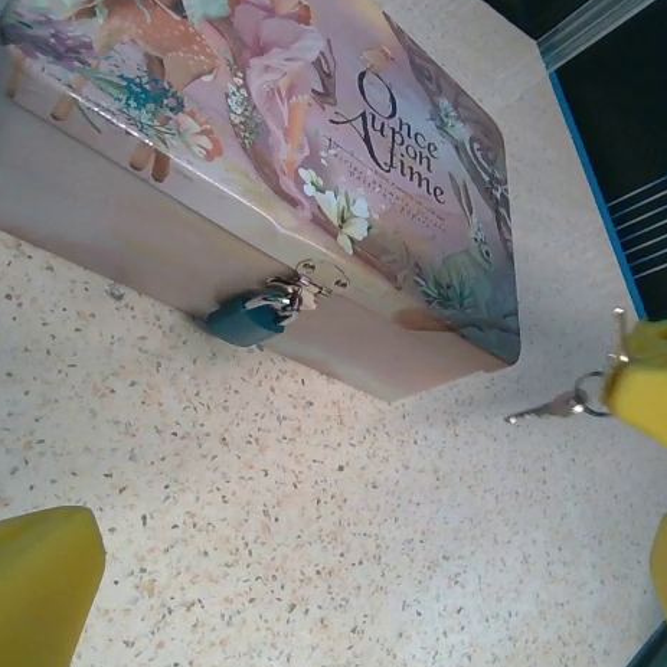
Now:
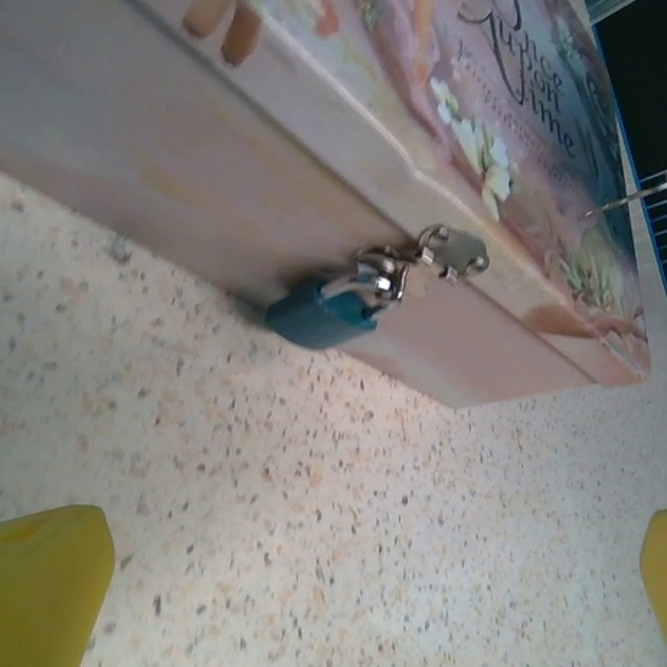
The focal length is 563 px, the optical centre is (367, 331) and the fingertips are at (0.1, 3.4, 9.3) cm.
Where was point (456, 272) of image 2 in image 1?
[328, 289]
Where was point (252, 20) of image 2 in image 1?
[165, 160]
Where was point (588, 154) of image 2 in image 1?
[462, 198]
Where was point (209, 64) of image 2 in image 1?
[147, 182]
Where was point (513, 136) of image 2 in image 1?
[376, 195]
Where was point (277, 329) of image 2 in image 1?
[217, 333]
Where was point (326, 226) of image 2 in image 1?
[242, 266]
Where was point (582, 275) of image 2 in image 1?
[440, 287]
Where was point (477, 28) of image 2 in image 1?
[348, 125]
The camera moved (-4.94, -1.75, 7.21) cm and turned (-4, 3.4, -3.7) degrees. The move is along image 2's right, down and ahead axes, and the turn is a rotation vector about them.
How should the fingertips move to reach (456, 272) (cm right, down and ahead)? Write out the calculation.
Same point in image 1: (328, 289)
Lens distortion: small
Corrected for the turn = (328, 289) rotated by (4, -3.4, 3.7) degrees = (298, 245)
Parallax in x = 298 − 456 = -158 px
Pixels from centre = 298 − 367 = -69 px
Depth = (focal length × move right − pixels from centre × move ahead) ÷ parallax = (563 × (-4.94) − (-69) × 7.21) ÷ (-158) = (-2781.22 − (-497.49)) ÷ (-158) = -2283.73 ÷ (-158) = 14.5 cm
Right of the camera = (x − centre x) × depth ÷ focal length = (456 − 367) × 14.5 ÷ 563 = 2.3 cm
Down from the camera = (y − centre y) × depth ÷ focal length = (272 − 331) × 14.5 ÷ 563 = -1.5 cm
From the fingertips = (right, down, depth) − fingertips = (2.3, -1.5, 14.5) − (0.1, 3.4, 9.3) = (2.2, -4.9, 5.2) cm
Is that point where the fingertips would close? no
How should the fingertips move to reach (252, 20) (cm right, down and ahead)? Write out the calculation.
Same point in image 1: (165, 160)
Lens distortion: small
Corrected for the turn = (165, 160) rotated by (4, -3.4, 3.7) degrees = (134, 97)
Parallax in x = 134 − 252 = -118 px
Pixels from centre = 134 − 367 = -233 px
Depth = (focal length × move right − pixels from centre × move ahead) ÷ parallax = (563 × (-4.94) − (-233) × 7.21) ÷ (-118) = (-2781.22 − (-1679.93)) ÷ (-118) = -1101.29 ÷ (-118) = 9.3 cm
Right of the camera = (x − centre x) × depth ÷ focal length = (252 − 367) × 9.3 ÷ 563 = -1.9 cm
Down from the camera = (y − centre y) × depth ÷ focal length = (20 − 331) × 9.3 ÷ 563 = -5.1 cm
From the fingertips = (right, down, depth) − fingertips = (-1.9, -5.1, 9.3) − (0.1, 3.4, 9.3) = (-2.0, -8.5, 0.0) cm
Is that point where the fingertips would close? no
